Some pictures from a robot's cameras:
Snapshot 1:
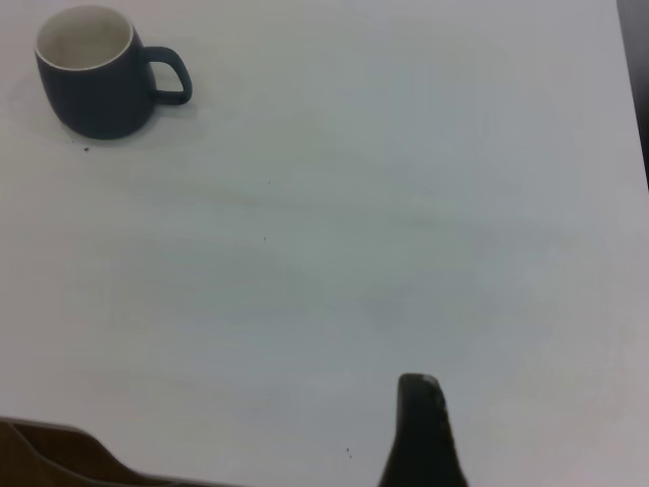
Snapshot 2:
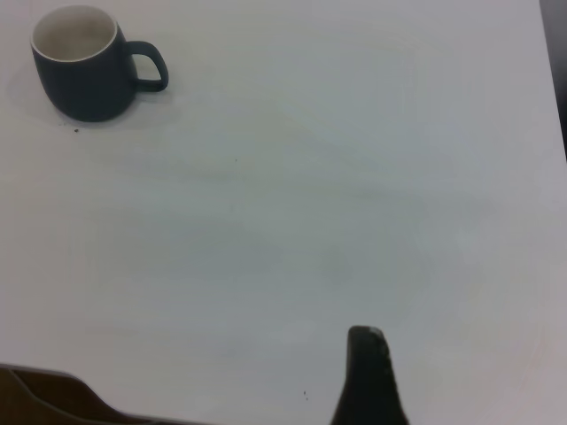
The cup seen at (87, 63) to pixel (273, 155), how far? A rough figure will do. 20 centimetres
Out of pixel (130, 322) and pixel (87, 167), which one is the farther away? pixel (87, 167)
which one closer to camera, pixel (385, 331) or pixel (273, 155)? pixel (385, 331)
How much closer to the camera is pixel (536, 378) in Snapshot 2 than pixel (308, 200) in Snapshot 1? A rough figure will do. 9 centimetres
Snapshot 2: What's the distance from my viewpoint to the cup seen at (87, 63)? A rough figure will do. 50 centimetres
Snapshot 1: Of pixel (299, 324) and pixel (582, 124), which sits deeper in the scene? pixel (582, 124)
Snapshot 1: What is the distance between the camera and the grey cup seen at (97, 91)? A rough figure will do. 52 centimetres
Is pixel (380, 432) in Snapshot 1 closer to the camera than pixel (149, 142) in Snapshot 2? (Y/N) Y
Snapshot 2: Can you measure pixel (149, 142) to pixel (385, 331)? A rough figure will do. 31 centimetres
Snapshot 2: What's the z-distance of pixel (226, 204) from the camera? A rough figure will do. 53 centimetres
